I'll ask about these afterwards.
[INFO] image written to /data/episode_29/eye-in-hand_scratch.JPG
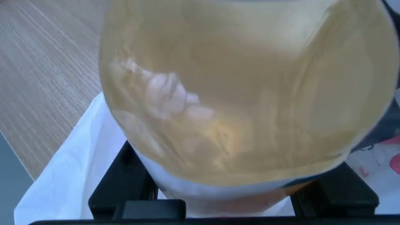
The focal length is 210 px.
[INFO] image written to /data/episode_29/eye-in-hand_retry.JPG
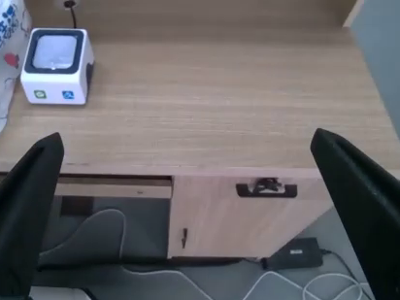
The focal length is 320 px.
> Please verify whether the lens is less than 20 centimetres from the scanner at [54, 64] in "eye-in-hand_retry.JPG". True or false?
false
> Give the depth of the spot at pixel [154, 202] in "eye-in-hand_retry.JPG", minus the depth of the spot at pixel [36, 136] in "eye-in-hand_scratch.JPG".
95.9 centimetres
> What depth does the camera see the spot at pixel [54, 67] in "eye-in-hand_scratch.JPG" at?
27.9 centimetres
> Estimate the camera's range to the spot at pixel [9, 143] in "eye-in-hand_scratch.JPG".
22.7 centimetres
